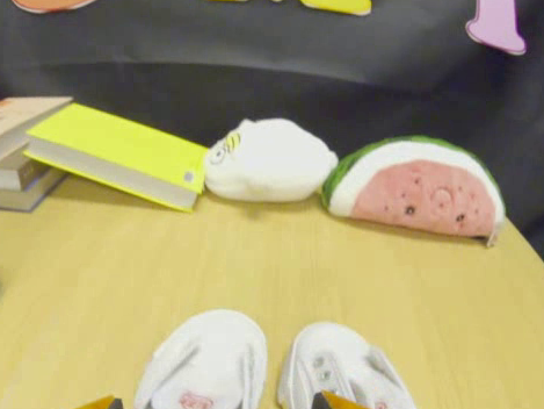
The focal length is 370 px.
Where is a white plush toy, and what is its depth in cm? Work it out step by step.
Location: (269, 159)
Edges: (203, 160), (336, 160)
Size in the image = 336 - 203 = 133 px
Physical size: about 19.7 cm
Depth = focal length * physical size / size in the image = 370 * 19.7 / 133 = 54.8 cm
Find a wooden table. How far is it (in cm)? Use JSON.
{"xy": [451, 310], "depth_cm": 35.4}
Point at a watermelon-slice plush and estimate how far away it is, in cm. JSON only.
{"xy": [415, 188], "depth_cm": 45.6}
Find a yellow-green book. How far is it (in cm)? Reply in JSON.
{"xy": [122, 153], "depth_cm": 49.9}
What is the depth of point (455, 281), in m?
0.40
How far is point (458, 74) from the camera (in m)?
0.57
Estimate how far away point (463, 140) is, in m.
0.66
